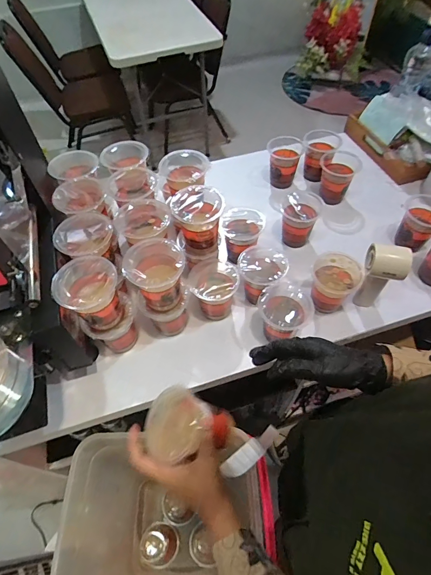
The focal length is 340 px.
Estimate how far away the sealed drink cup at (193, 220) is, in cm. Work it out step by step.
Endpoints: (199, 185), (199, 255)
Actual span: about 12.7 cm
Span in pixels = 255 - 185 = 70 px
Depth = focal length * actual span / span in pixels = 340 * 12.7 / 70 = 61.7 cm
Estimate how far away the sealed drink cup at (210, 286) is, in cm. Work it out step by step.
Endpoints: (214, 258), (214, 320)
Actual span: about 11.9 cm
Span in pixels = 320 - 258 = 62 px
Depth = focal length * actual span / span in pixels = 340 * 11.9 / 62 = 65.3 cm
